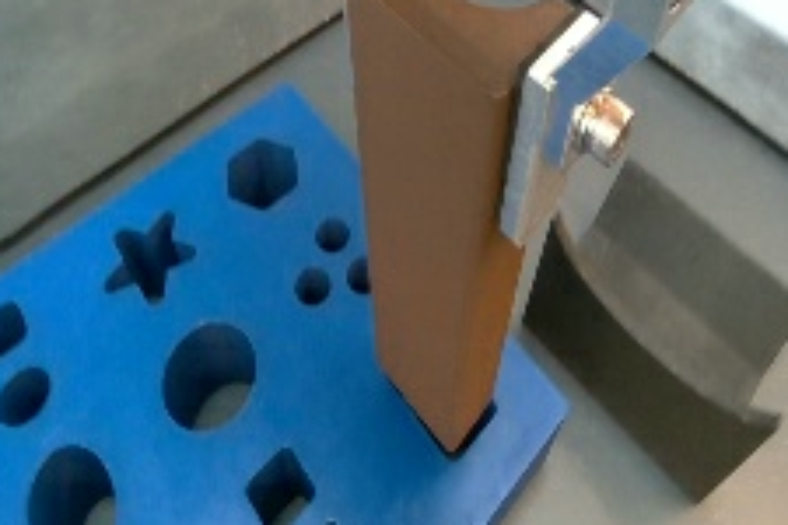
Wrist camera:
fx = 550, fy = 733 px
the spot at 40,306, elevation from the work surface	5 cm
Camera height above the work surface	29 cm
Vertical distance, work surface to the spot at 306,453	5 cm
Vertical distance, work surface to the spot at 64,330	5 cm
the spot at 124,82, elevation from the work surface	3 cm
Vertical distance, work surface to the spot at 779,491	0 cm
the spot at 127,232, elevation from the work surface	5 cm
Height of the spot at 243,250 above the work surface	5 cm
